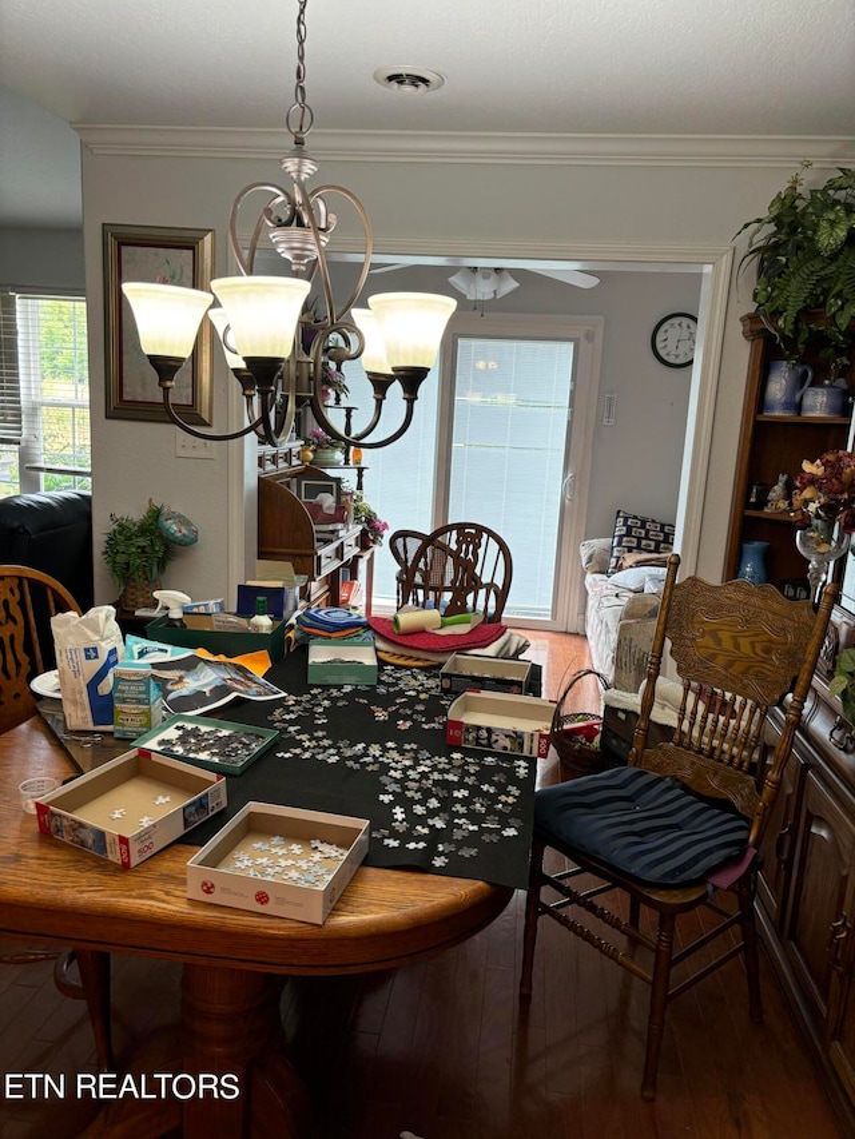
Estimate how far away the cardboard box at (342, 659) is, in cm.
196.8
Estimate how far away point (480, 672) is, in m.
1.99
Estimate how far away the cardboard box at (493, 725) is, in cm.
173.4
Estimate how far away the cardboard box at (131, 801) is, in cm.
130.9
